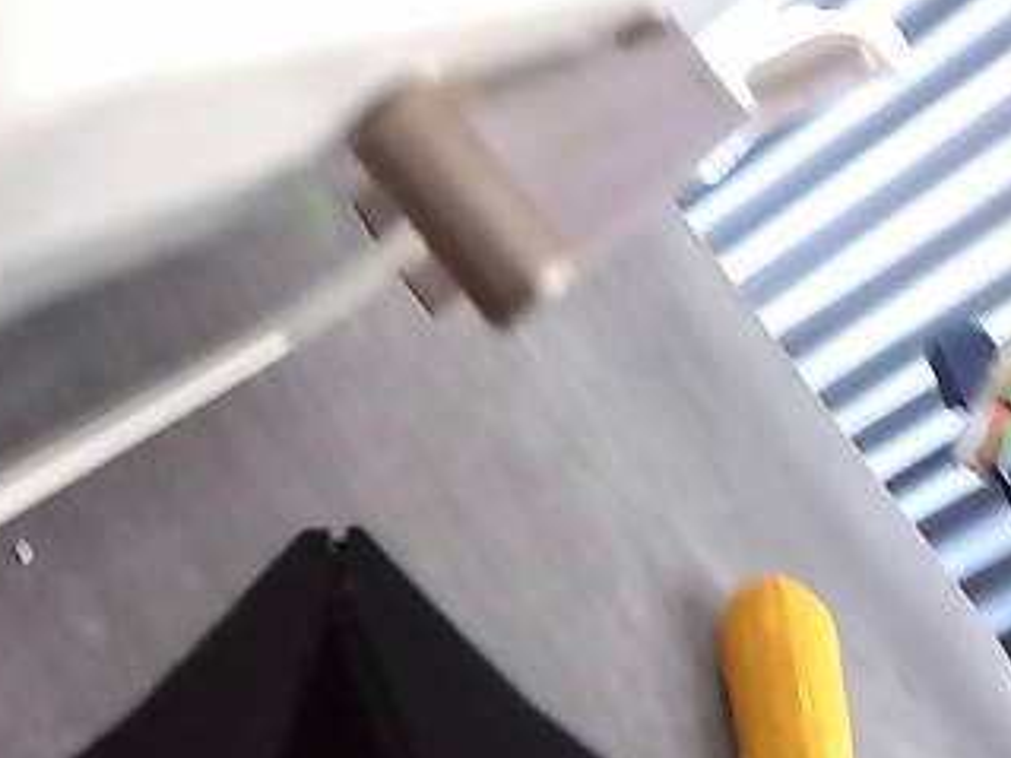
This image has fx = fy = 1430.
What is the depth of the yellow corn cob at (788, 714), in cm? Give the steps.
Actual size ≈ 4.0 cm
Edge pixels: (737, 721), (844, 707)
Size in the image = √((844 - 737)² + (721 - 707)²) = 108 px
Distance from the camera = focal length · actual size / size in the image = 1430 · 4.0 / 108 = 53.0 cm
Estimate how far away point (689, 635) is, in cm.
57.9
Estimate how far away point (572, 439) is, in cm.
60.7
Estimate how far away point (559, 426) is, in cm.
60.5
